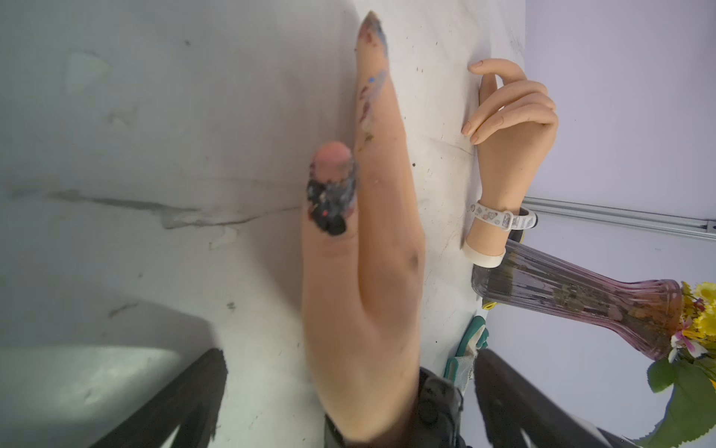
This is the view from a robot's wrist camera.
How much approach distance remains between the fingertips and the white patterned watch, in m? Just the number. 0.182
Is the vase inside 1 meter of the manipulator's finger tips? Yes.
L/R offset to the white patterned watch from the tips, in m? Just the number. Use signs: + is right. +0.165
